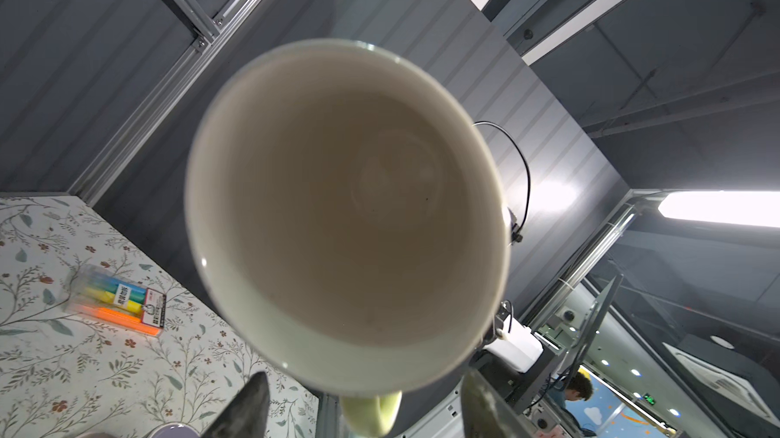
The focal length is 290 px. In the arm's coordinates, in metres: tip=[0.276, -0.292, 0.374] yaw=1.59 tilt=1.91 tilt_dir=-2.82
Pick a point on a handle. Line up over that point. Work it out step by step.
Handle: at (380, 419)
Where the gripper would land: (347, 407)
Gap right in the image ~ 0.013 m
Gap up in the image ~ 0.005 m (measured in the arm's xy plane; from this camera angle, the point appears below the landing spot)
Image right, in the arm's axes = (cos(yaw), sin(yaw)) = (cos(1.59), sin(1.59)) = (-0.019, 1.000)
Image up, in the arm's axes = (-sin(yaw), cos(yaw)) = (-1.000, -0.019)
Move = gap right * image right + gap up * image up = 0.013 * (-0.019, 1.000) + 0.005 * (-1.000, -0.019) = (-0.005, 0.013) m
Goal = tip + move = (0.276, -0.292) + (-0.005, 0.013) = (0.271, -0.279) m
Length of the move = sqrt((-0.005)**2 + 0.013**2) = 0.014 m
Already lined up (within 0.02 m)? 0.014 < 0.02, so yes
